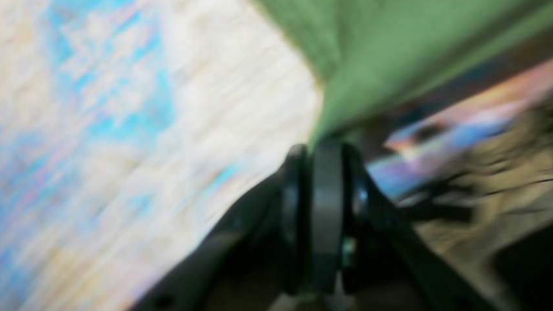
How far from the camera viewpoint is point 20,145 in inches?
11.19

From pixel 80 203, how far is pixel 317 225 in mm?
241

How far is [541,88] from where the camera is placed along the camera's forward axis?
0.13m

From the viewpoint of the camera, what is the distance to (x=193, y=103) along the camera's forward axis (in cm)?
20.7

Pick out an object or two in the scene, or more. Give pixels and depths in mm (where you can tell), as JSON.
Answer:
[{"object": "t-shirt", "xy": [406, 17]}, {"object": "patterned table", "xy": [94, 113], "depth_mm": 241}]

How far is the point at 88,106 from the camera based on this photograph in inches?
9.50

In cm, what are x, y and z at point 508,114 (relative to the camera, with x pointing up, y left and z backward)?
(1.7, -9.5, -13.7)

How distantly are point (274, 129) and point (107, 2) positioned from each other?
0.12m

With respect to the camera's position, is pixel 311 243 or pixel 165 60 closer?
pixel 311 243

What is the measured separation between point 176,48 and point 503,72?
158 mm

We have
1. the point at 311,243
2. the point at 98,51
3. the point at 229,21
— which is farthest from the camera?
the point at 98,51

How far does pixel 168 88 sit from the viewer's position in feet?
0.69

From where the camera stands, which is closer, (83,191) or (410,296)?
(410,296)

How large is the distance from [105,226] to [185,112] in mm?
121

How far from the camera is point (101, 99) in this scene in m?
0.23

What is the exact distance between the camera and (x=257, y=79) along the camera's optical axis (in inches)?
7.32

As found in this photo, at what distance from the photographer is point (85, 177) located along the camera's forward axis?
0.26 metres

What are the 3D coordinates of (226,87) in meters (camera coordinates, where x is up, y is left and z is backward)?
(0.035, 0.025, -0.195)
